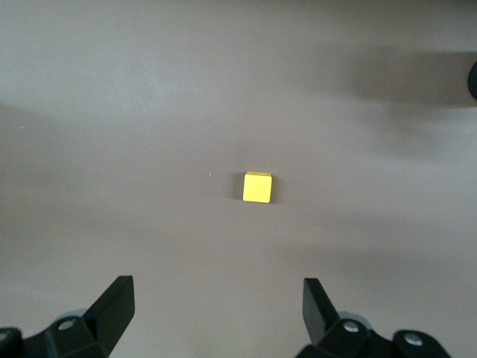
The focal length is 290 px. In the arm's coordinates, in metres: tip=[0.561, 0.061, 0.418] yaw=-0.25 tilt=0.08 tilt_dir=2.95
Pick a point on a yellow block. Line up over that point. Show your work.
Yellow block: pixel (257, 184)
Going straight down, the gripper lands at: (249, 188)
Gap right in the image ≈ 0.015 m
Gap up in the image ≈ 0.007 m
Image right, in the arm's axes = (cos(yaw), sin(yaw)) = (cos(-0.25), sin(-0.25)) = (0.969, -0.247)
Image up, in the arm's axes = (-sin(yaw), cos(yaw)) = (0.247, 0.969)
Move = gap right · image right + gap up · image up = 0.015 · (0.969, -0.247) + 0.007 · (0.247, 0.969) = (0.016, 0.003) m
Target = tip + move = (0.561, 0.061) + (0.016, 0.003) = (0.577, 0.064) m
Length of the move = √(0.016² + 0.003²) = 0.016 m
Lined up to begin with (within 0.02 m)? 0.016 < 0.02, so yes
